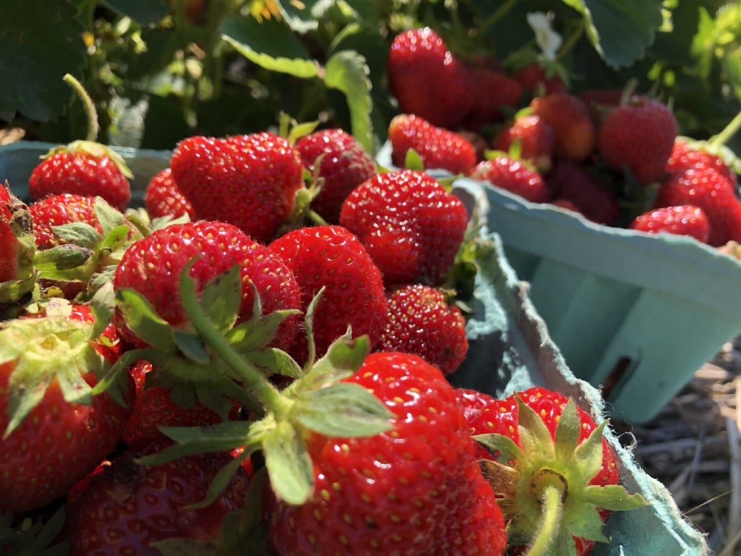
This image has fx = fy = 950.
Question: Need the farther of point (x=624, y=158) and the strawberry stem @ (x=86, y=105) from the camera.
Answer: Point (x=624, y=158) is deeper.

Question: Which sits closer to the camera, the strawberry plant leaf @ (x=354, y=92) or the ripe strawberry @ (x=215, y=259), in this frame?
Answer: The ripe strawberry is closer.

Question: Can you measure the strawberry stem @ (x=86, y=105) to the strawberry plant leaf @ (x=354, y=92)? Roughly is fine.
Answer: That's roughly 0.10 metres.

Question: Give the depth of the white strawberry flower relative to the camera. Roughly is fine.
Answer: Around 0.39 metres.

